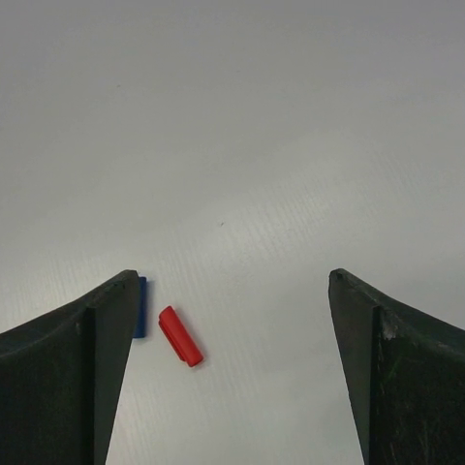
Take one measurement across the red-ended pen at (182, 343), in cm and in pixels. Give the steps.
True span ~ 4.1 cm
Opposite edges: (162, 311), (196, 364)
Apparent span = sqrt((196 - 162)**2 + (364 - 311)**2) = 63 px
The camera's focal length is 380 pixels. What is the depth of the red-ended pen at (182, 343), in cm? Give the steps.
Distance from the camera = focal length * true span / apparent span = 380 * 4.1 / 63 = 24.7 cm
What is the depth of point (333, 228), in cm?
26.9
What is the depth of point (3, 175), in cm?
32.0
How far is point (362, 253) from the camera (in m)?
0.260
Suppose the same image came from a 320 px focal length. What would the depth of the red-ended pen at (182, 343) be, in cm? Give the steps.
Distance from the camera = focal length * true span / apparent span = 320 * 4.1 / 63 = 20.8 cm
